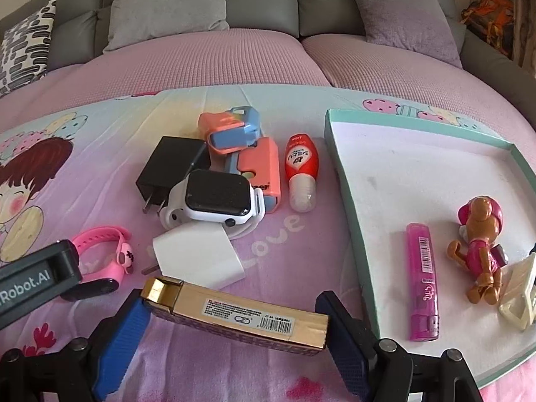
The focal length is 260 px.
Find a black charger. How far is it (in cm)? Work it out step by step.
Pixel: (175, 157)
Edges: (139, 191), (201, 139)
Size in the image = sqrt((201 - 139)^2 + (191 - 139)^2) = 81 px
Real size: about 6.1 cm
Depth = focal length * real size / size in the image = 260 * 6.1 / 81 = 19.6 cm
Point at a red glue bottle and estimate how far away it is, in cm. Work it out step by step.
Pixel: (300, 157)
Edges: (285, 173), (317, 173)
Size in the image = 317 - 285 = 32 px
Real size: about 2.4 cm
Depth = focal length * real size / size in the image = 260 * 2.4 / 32 = 19.5 cm
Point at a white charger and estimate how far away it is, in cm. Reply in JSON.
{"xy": [196, 253], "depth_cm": 13.8}
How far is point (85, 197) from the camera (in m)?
0.206
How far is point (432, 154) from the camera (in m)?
0.197
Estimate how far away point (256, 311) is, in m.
0.097
